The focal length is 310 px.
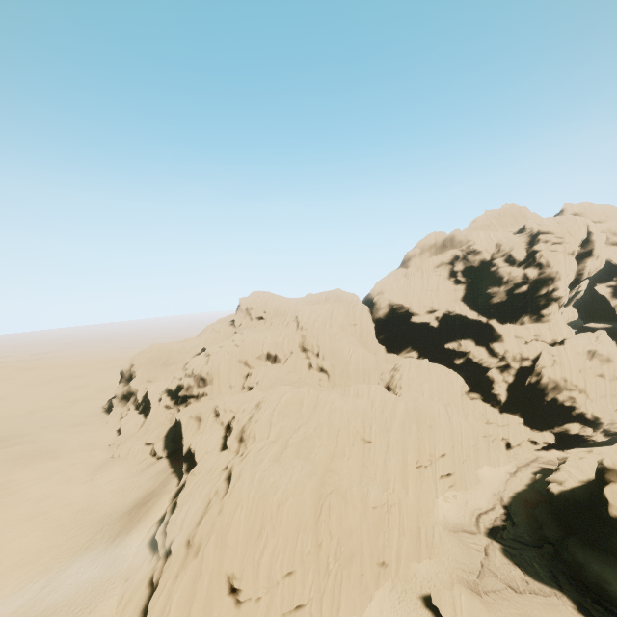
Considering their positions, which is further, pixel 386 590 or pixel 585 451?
pixel 585 451

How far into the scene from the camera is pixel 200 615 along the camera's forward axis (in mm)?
22531

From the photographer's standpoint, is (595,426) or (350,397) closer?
(350,397)

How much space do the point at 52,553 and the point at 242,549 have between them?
72.3 ft

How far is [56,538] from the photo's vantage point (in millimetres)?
32656

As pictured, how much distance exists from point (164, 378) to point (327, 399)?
4333 centimetres

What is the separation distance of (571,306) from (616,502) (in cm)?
5078

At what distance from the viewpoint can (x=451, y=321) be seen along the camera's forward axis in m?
61.2

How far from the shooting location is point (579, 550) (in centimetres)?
2958

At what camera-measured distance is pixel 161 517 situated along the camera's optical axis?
33469mm

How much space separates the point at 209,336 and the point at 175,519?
41230 millimetres

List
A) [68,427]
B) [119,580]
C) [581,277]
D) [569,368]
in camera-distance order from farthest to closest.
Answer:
[68,427] → [581,277] → [569,368] → [119,580]

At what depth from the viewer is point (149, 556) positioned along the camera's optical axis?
93.5ft

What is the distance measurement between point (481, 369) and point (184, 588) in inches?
2240

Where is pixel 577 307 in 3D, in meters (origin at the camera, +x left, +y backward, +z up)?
(-60.59, -69.38, 0.33)

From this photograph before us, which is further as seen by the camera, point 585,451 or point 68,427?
point 68,427

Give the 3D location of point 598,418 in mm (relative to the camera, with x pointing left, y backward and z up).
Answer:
(-45339, -48281, -17276)

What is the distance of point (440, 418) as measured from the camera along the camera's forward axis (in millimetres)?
43750

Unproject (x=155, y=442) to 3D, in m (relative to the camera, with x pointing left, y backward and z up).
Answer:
(25.26, -51.00, -22.07)

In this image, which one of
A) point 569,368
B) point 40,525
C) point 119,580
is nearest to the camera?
point 119,580

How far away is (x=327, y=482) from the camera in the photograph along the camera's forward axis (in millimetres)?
29469

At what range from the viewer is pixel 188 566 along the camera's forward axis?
78.9ft

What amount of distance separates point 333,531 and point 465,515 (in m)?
20.4
